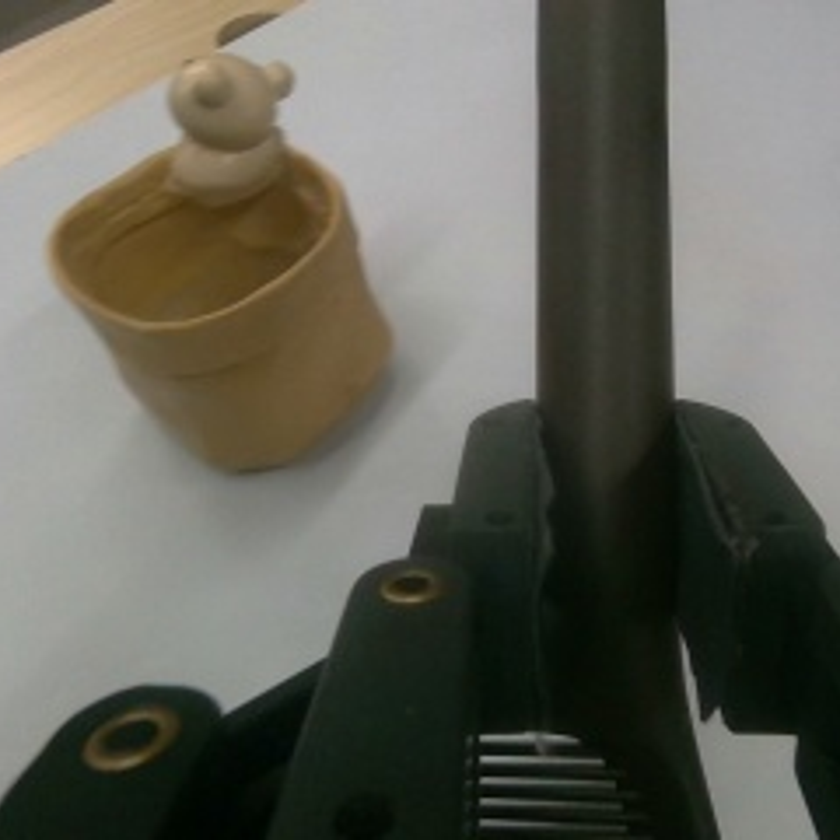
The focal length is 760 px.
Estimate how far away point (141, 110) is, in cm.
33.8
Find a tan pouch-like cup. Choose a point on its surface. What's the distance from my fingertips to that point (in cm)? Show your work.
Where the fingertips would meet: at (597, 470), depth ≈ 11.4 cm
Tan pouch-like cup: at (169, 271), depth ≈ 23.6 cm
Forward = object depth - fingertip depth = 23.6 - 11.4 = 12.2 cm
Right of the fingertips ≈ -12.3 cm
Down from the fingertips ≈ -5.4 cm
Distance = sqrt(forward^2 + right^2 + down^2) = sqrt(12.2^2 + (-12.3)^2 + (-5.4)^2) = 18.1 cm
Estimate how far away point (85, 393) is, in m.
0.258
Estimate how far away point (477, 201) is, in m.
0.328
